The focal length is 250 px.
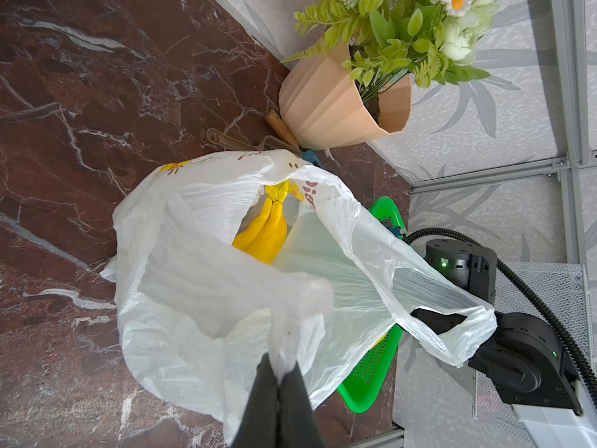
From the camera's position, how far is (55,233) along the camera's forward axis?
26.0 cm

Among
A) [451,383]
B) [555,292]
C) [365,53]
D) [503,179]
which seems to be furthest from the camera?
[503,179]

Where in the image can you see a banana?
[265,233]

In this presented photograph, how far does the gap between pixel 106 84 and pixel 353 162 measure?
540 millimetres

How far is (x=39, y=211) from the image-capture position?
25.2cm

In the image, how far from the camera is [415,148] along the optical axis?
0.780 m

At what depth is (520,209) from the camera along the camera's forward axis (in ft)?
2.450

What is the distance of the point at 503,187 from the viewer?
78.8 centimetres

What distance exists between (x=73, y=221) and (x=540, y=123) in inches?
35.70

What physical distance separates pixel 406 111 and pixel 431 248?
27.8cm

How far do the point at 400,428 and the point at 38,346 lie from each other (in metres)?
0.905

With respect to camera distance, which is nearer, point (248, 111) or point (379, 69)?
point (379, 69)

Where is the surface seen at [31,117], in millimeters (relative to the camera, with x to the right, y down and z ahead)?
(-292, -109, 251)

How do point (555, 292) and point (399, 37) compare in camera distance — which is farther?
point (555, 292)

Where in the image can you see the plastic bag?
(193, 279)

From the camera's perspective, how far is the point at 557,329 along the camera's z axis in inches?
11.94

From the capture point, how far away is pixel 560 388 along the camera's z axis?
0.257 meters

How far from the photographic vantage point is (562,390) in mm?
257

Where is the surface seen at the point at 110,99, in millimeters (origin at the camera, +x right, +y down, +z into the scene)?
(-242, -149, 303)
